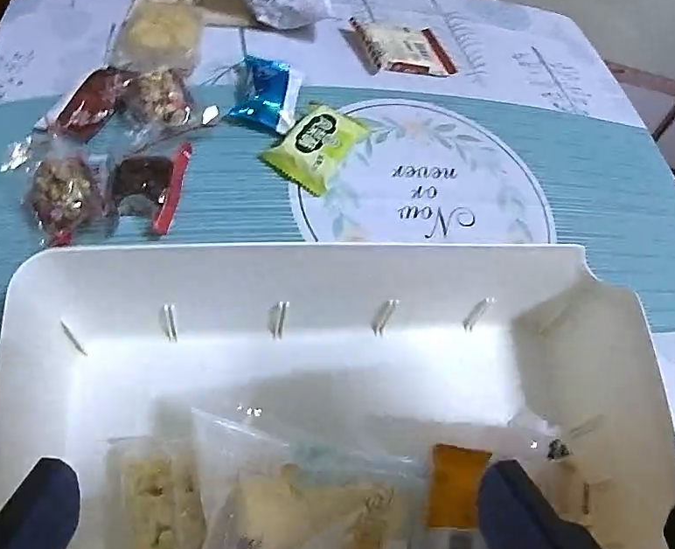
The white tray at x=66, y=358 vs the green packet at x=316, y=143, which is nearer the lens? white tray
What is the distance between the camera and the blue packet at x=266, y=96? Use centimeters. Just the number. 37.4
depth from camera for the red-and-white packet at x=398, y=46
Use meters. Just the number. 0.442
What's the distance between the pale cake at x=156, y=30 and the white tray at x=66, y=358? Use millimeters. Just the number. 273
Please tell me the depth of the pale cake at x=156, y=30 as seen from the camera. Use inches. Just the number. 15.1
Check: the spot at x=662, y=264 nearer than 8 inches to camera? No.
